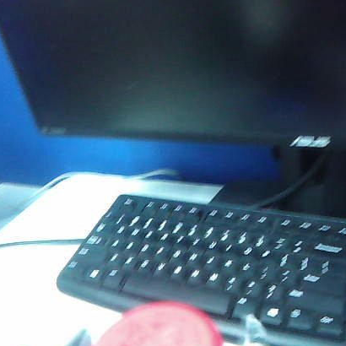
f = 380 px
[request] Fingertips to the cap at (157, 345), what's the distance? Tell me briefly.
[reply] Around 1.4 cm, I'd say.
